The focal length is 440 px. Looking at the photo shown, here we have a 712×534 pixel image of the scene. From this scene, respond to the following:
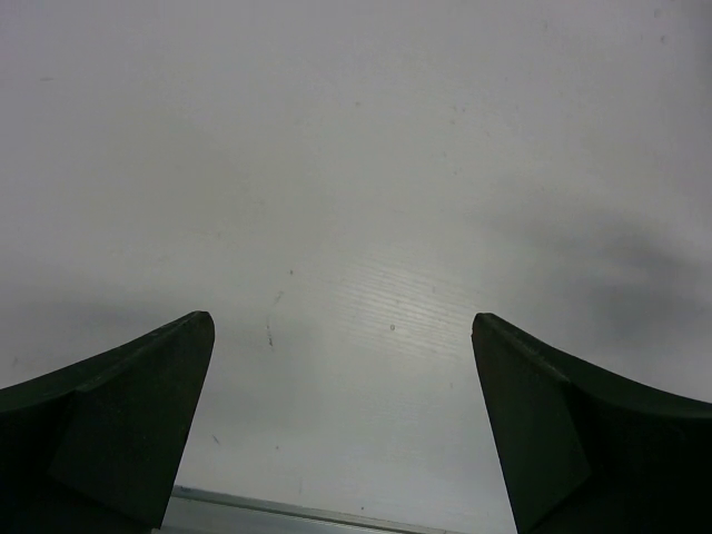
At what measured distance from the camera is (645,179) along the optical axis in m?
0.416

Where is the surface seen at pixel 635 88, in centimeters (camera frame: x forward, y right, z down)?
(42.7, 27.6, -18.4)

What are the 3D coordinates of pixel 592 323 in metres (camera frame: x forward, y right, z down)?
(0.386, 0.209, 0.045)

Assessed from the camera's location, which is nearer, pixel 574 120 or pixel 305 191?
pixel 305 191

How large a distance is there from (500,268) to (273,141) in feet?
0.716

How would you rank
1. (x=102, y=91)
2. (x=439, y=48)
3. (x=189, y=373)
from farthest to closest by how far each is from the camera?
(x=439, y=48), (x=102, y=91), (x=189, y=373)

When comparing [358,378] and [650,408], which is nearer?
[650,408]

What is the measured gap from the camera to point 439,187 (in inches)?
14.72

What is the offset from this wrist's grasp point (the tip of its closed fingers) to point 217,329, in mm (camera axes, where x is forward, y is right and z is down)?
(177, -100, 26)

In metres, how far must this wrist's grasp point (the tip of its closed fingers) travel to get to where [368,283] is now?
0.203

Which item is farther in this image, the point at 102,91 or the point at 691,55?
the point at 691,55

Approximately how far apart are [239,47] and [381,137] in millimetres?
138

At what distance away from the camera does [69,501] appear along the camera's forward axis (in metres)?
0.077

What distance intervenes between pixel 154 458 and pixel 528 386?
0.309ft

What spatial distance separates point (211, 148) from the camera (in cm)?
34.1

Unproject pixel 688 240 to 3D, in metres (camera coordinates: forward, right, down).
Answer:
(0.416, 0.319, -0.031)

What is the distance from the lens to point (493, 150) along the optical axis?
0.388 metres

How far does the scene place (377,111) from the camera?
0.372 metres

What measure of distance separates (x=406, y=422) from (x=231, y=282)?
0.176 m

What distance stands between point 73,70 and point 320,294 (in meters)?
0.255

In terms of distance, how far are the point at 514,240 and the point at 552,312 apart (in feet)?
0.232

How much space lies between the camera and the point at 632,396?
0.077 metres

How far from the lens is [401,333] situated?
0.352m

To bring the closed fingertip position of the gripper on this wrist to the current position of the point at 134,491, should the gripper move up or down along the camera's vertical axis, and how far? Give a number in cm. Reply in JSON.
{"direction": "down", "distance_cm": 3.4}

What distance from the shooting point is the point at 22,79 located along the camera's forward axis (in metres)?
0.321

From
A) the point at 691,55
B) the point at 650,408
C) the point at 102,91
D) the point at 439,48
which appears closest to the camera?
the point at 650,408

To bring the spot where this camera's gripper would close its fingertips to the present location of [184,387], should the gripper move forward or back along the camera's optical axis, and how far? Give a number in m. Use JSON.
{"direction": "back", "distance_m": 0.023}
